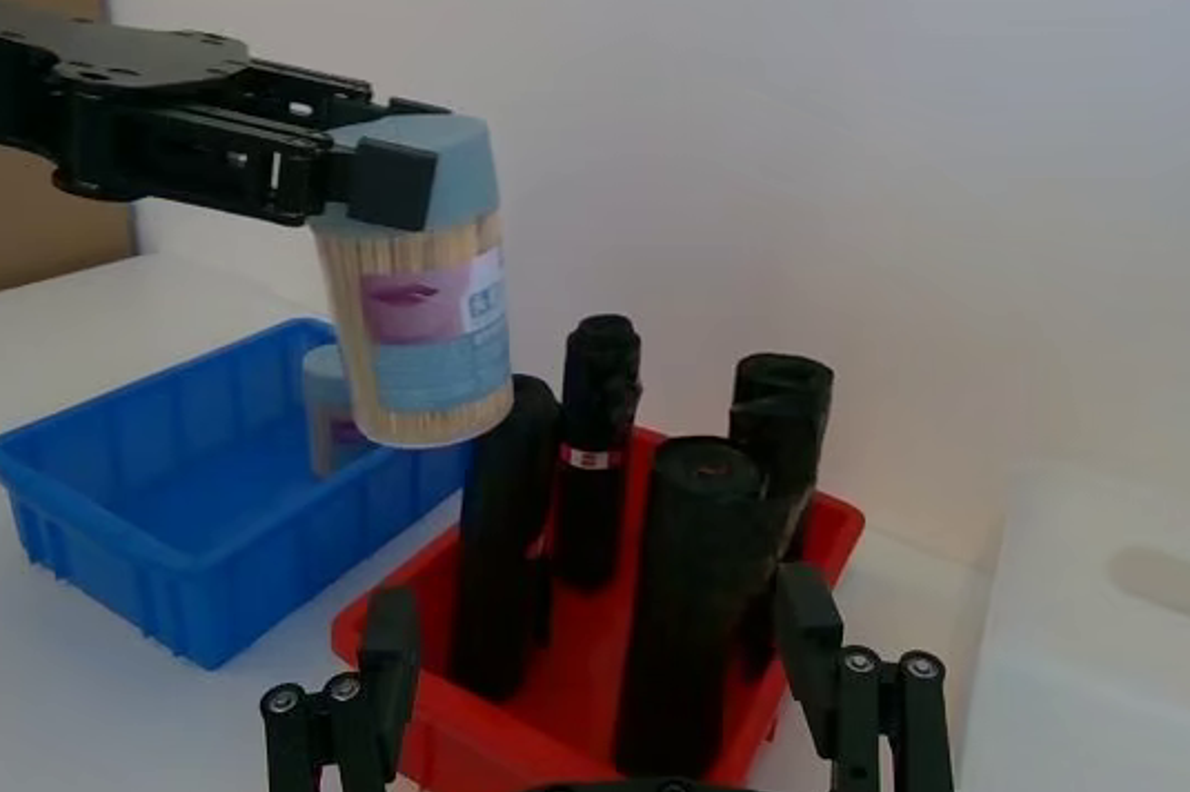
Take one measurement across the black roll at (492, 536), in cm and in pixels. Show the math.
True size ~ 3.5 cm
Edges: (462, 534), (542, 540)
Size in the image = sqrt((542 - 462)**2 + (540 - 534)**2) = 80 px
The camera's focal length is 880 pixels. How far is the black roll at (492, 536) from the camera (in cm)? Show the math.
Depth = focal length * true size / size in the image = 880 * 3.5 / 80 = 38.5 cm
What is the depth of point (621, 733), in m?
0.388
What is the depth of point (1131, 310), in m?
0.466
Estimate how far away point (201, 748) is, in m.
0.393
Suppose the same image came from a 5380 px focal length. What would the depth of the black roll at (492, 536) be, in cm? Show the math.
Depth = focal length * true size / size in the image = 5380 * 3.5 / 80 = 235.4 cm
